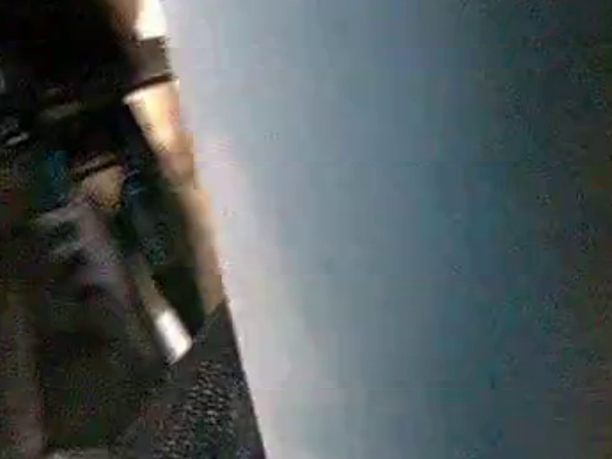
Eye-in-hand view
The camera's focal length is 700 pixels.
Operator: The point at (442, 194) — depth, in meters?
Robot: 0.044 m.
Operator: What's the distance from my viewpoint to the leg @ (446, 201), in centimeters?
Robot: It's 4.5 cm away.
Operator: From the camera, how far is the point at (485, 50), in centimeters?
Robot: That's 3.8 cm.
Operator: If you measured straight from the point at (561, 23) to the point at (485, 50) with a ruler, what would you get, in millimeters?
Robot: Around 4 mm.
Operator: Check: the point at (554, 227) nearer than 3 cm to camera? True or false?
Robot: False
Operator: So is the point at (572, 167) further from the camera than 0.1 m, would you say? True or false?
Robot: False
